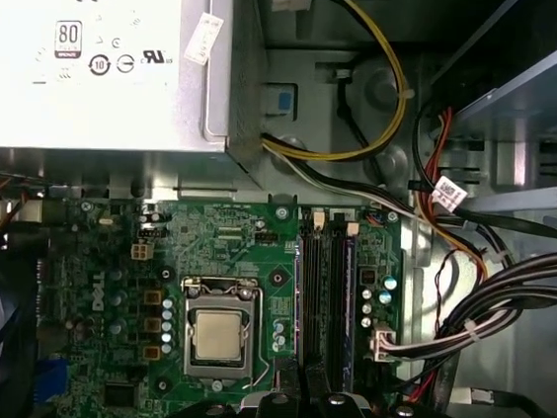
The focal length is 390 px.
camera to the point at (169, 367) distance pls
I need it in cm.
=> 25.8 cm
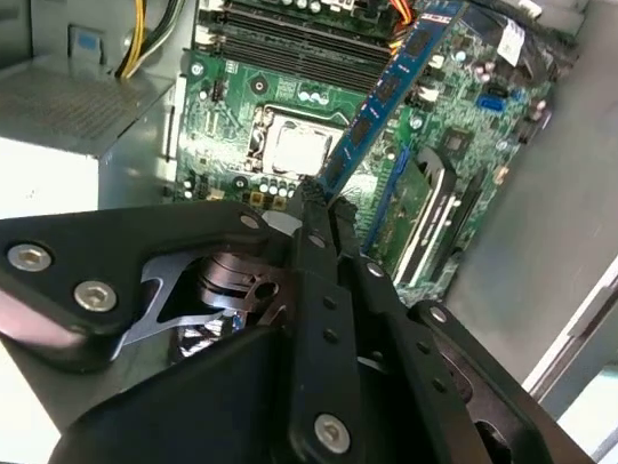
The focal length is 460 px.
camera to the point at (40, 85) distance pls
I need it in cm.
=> 24.7 cm
